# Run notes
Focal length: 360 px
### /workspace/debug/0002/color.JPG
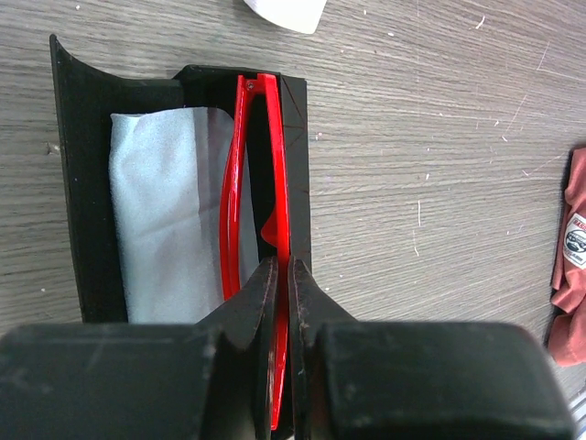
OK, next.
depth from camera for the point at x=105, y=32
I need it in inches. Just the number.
5.1
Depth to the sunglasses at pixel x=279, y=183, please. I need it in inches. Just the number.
5.0
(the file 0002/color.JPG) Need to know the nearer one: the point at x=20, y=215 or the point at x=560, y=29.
point at x=20, y=215
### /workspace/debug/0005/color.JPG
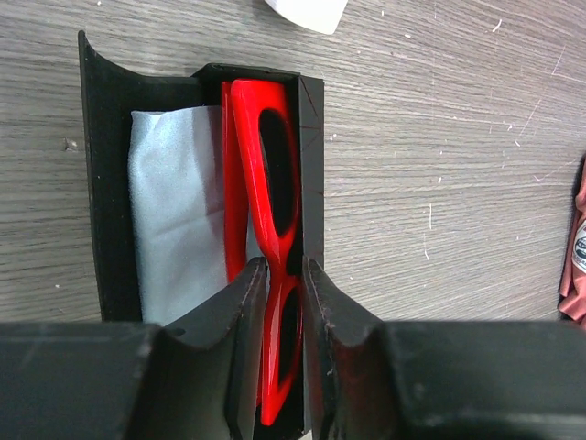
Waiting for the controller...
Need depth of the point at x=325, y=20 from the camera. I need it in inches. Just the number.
5.7
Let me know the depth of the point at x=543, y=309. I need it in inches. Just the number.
14.2
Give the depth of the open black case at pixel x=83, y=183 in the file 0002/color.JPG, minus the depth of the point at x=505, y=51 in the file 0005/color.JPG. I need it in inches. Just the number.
-5.8
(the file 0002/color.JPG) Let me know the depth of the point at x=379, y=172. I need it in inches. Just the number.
8.5
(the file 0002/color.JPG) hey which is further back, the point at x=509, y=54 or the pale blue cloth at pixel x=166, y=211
point at x=509, y=54
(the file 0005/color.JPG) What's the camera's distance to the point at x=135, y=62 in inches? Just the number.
5.3
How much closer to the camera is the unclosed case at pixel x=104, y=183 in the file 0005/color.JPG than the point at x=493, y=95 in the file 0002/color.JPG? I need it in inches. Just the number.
6.1
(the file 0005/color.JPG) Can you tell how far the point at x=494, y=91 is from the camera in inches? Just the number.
10.0
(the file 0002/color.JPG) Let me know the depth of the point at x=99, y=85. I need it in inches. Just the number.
4.5
